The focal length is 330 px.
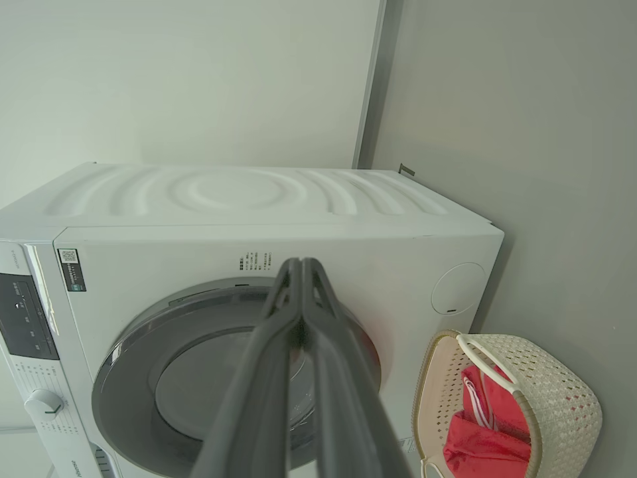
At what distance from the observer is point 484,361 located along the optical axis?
400 millimetres

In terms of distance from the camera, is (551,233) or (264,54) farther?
(264,54)

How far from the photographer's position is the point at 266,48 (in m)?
0.74

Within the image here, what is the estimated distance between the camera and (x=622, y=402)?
1.116 ft

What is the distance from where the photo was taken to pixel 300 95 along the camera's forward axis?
799 millimetres

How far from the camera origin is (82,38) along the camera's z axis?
626 millimetres

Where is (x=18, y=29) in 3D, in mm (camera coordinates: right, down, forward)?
(-621, -437, 595)

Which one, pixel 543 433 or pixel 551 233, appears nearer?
pixel 543 433

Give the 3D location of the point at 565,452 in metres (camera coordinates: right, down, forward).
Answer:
(0.255, 0.221, 0.348)

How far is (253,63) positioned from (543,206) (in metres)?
0.65

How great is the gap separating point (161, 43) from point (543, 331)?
859mm

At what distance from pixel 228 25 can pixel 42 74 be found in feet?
1.36

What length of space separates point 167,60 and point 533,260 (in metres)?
0.78

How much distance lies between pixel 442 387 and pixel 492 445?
0.10 m

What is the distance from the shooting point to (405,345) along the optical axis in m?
0.53

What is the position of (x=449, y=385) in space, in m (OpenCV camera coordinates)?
(0.208, 0.234, 0.540)

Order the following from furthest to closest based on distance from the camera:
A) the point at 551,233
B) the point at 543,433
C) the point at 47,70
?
the point at 47,70
the point at 551,233
the point at 543,433

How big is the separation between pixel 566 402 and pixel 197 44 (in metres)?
0.88

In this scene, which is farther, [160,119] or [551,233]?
[160,119]

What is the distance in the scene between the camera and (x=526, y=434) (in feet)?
1.49

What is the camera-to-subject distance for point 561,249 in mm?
411

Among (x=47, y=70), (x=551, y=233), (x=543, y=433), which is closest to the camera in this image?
(x=543, y=433)

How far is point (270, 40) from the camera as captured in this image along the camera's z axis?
734 millimetres
